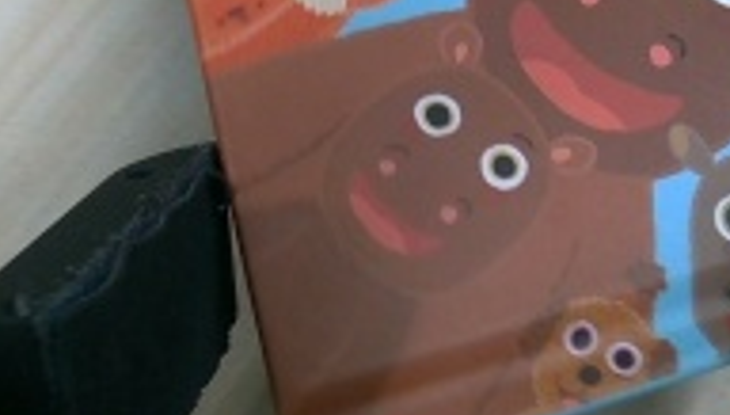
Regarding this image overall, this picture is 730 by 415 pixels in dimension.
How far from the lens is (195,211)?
88 millimetres

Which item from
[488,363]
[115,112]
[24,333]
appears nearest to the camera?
[24,333]

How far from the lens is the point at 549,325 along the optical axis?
9.4 centimetres

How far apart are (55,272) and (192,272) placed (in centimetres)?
1.8

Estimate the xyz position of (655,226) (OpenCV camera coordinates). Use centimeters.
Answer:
(3.5, 0.2, 9.6)

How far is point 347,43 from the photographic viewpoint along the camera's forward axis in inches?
3.89

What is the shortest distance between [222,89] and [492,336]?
4.2 cm

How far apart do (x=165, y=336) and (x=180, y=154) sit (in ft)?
0.074

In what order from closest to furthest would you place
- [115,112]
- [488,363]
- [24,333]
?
[24,333] < [488,363] < [115,112]

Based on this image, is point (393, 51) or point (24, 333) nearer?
point (24, 333)

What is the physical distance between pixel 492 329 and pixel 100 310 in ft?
0.140

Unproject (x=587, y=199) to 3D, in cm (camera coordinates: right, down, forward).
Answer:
(2.7, -0.1, 9.6)

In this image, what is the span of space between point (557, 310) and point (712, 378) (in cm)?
5.2

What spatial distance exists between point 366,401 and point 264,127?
3.3 centimetres

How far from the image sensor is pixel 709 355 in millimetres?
94

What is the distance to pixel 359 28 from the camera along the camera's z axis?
0.099 meters

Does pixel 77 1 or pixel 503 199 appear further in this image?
pixel 77 1

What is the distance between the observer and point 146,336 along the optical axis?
79 millimetres

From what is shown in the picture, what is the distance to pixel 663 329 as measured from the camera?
95 millimetres

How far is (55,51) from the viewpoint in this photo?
0.442ft

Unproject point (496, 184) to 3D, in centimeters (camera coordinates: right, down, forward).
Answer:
(1.6, -0.3, 9.6)

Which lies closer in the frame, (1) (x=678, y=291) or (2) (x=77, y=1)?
(1) (x=678, y=291)

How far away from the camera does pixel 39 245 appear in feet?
0.252
